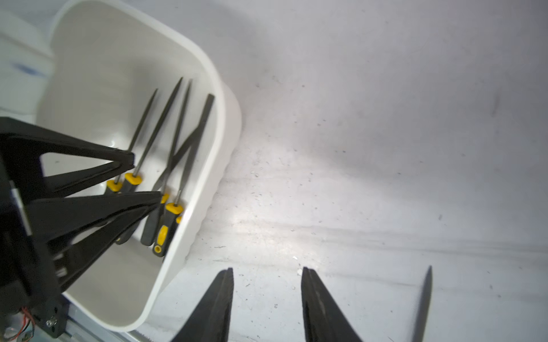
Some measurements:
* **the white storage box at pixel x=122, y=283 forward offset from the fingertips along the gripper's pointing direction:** 7.2 cm
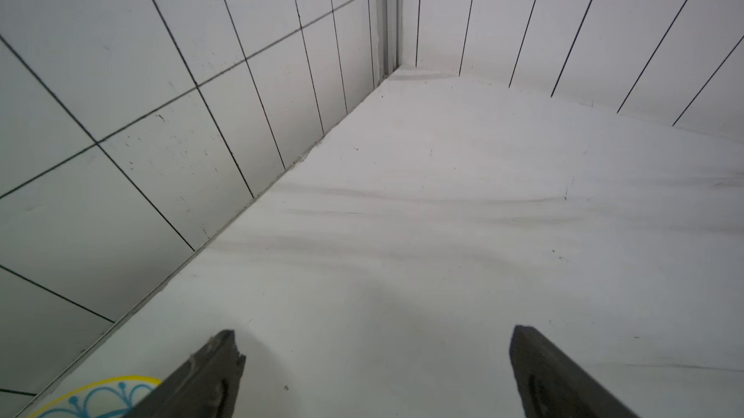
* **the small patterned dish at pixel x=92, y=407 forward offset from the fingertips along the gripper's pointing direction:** 3.0 cm
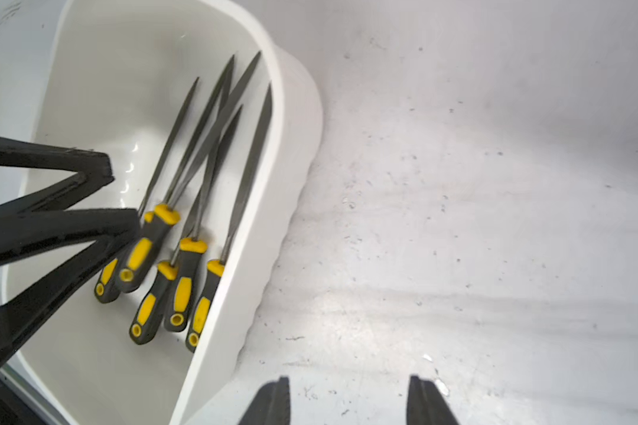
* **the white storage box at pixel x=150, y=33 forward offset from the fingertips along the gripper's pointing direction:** 21.3 cm
